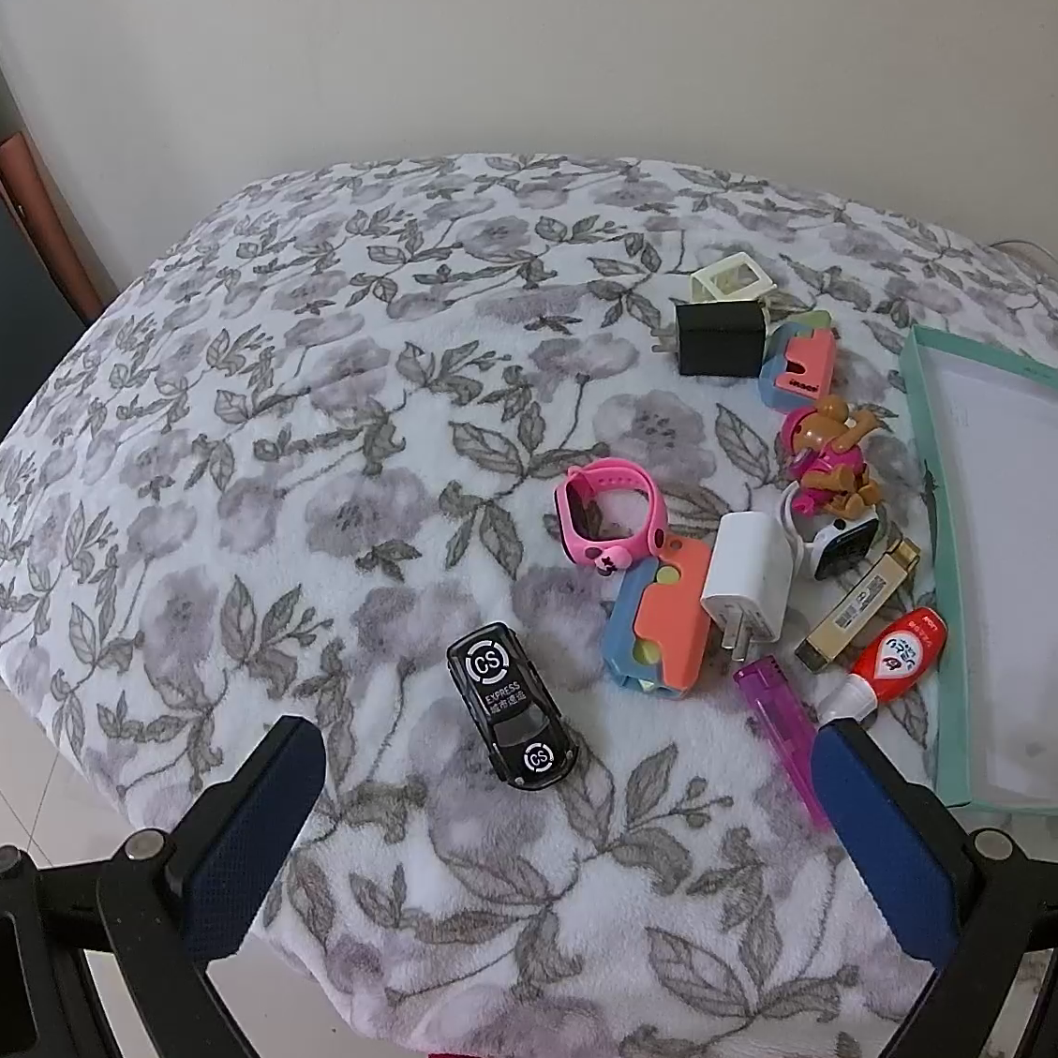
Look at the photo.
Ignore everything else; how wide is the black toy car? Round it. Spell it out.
Three centimetres.
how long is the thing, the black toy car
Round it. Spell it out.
Seven centimetres.
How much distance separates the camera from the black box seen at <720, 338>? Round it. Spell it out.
Thirty-one centimetres.
